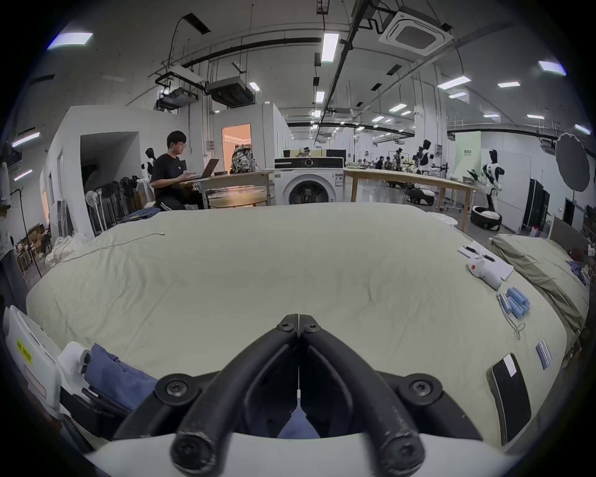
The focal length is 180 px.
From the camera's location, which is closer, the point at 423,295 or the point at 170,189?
the point at 423,295

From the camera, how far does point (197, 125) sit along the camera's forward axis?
466.7 centimetres

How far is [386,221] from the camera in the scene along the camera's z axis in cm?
70.1

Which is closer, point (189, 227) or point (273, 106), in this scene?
point (189, 227)

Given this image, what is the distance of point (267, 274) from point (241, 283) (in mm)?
63

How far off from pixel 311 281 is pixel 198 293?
0.250 m

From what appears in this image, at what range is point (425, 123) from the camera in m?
4.172

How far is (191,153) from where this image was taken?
5.037m

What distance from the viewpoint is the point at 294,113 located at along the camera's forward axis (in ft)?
22.751

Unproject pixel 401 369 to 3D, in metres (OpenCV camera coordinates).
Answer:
(0.146, 0.184, 0.175)

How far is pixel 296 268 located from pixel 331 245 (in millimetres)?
157

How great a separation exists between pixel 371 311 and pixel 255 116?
687.4 centimetres

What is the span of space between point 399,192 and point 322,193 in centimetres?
502.3

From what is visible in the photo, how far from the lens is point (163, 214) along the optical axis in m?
0.947

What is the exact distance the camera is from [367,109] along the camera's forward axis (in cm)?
647.2

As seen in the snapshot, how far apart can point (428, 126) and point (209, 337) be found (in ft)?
24.054

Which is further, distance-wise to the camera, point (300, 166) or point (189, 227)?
point (300, 166)

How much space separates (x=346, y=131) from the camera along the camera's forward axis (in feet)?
22.357

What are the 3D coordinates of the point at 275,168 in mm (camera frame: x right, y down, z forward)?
(-190, -595, 1410)

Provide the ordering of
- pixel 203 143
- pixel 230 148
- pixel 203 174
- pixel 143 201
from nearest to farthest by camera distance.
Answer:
pixel 203 174 < pixel 143 201 < pixel 203 143 < pixel 230 148

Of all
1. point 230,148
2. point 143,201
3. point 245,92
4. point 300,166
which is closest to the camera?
point 300,166

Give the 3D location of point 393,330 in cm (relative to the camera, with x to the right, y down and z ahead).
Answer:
(15.9, 15.2, 24.0)

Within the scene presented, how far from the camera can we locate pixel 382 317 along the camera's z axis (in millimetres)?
267
